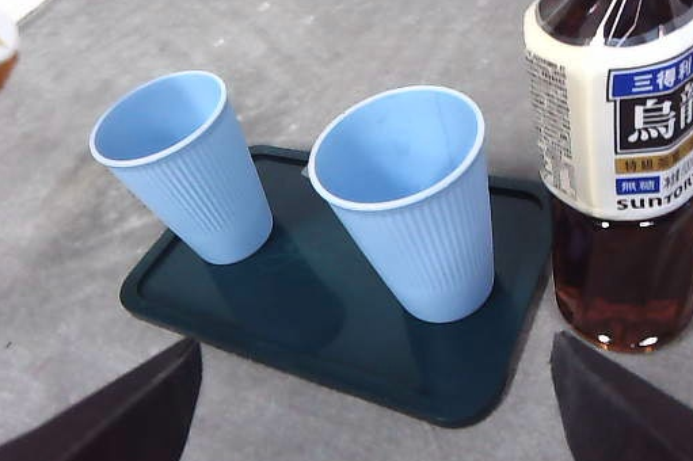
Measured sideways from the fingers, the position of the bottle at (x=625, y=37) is 3 inches right.
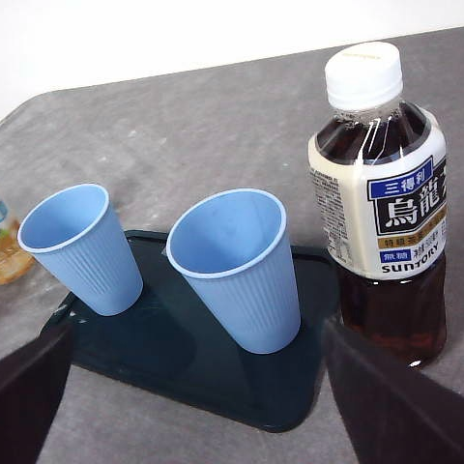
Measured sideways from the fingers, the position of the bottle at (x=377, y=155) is 3 inches right.
